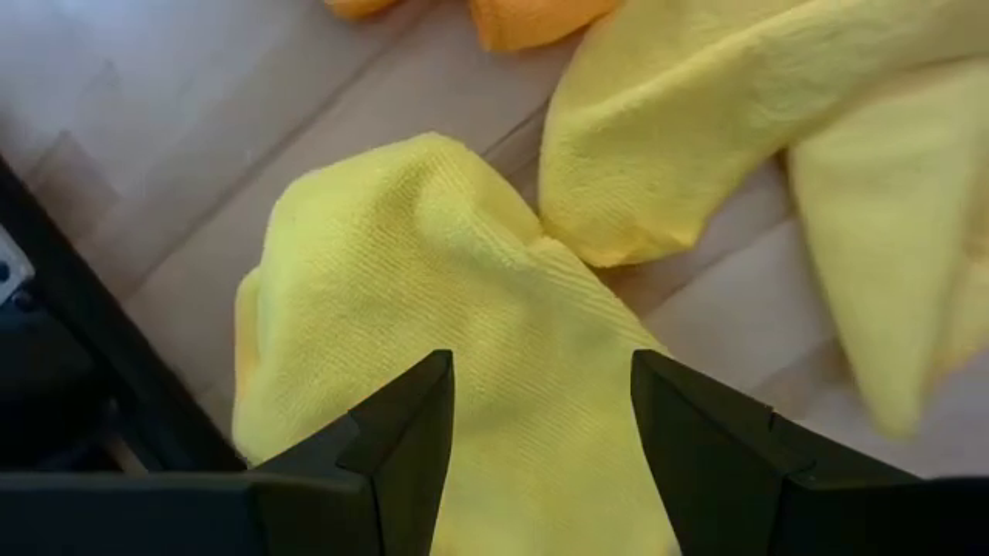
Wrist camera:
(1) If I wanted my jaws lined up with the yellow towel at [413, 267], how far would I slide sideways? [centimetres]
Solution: 3.7 cm to the left.
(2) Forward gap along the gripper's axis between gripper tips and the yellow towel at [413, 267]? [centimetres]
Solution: 5.4 cm.
